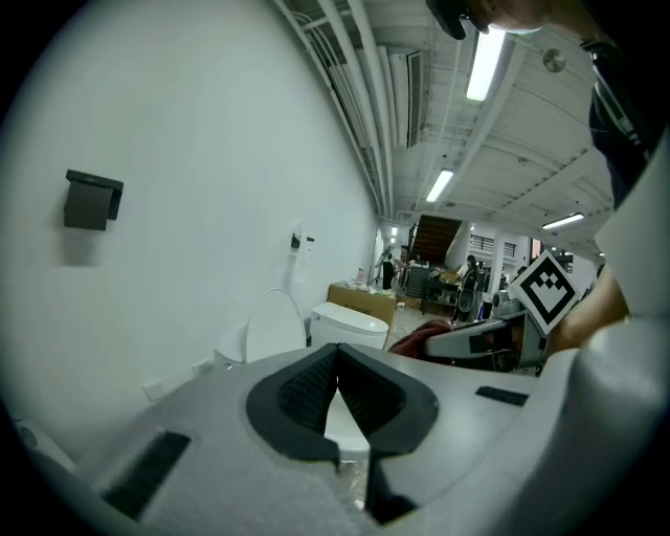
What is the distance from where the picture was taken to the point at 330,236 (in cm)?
174.0

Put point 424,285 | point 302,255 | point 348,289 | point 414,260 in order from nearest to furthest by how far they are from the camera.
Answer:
1. point 302,255
2. point 348,289
3. point 424,285
4. point 414,260

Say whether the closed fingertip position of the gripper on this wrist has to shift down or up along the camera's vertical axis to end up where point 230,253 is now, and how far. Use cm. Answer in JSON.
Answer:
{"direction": "up", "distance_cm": 11.6}

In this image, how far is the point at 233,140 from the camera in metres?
0.526

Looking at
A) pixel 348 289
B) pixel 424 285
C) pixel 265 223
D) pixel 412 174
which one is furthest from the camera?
pixel 424 285

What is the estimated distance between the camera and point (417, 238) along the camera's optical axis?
4489 mm

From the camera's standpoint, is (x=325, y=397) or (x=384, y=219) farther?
(x=384, y=219)

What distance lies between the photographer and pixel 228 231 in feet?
2.119

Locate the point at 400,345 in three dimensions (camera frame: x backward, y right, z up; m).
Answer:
(-0.177, 0.081, -0.099)

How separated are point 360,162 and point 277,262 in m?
2.066

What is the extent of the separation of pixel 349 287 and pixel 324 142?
160.4 centimetres

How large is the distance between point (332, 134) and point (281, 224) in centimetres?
115.3

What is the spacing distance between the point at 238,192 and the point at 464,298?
4.668 meters

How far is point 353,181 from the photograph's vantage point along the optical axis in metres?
2.103

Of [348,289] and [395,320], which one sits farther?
[395,320]

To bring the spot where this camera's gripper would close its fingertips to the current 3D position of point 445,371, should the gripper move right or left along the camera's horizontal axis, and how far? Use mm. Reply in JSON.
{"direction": "right", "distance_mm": 50}

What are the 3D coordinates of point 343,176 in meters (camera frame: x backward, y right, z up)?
(-1.771, 0.103, 1.107)

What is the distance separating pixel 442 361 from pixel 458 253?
5093 mm

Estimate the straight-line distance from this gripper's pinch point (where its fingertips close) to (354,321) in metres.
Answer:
1.297

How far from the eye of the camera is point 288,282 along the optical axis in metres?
1.175

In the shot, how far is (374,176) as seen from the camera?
2.614 meters

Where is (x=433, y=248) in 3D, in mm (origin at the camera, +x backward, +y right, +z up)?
(-4355, 3013, 555)

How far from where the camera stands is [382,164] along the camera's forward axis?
2.186 meters

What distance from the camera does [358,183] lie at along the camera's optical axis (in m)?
2.358

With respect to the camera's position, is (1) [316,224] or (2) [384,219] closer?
(1) [316,224]

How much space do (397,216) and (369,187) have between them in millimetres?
1843

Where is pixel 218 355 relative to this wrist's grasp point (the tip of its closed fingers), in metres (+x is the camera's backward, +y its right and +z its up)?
(-0.333, -0.427, -0.265)
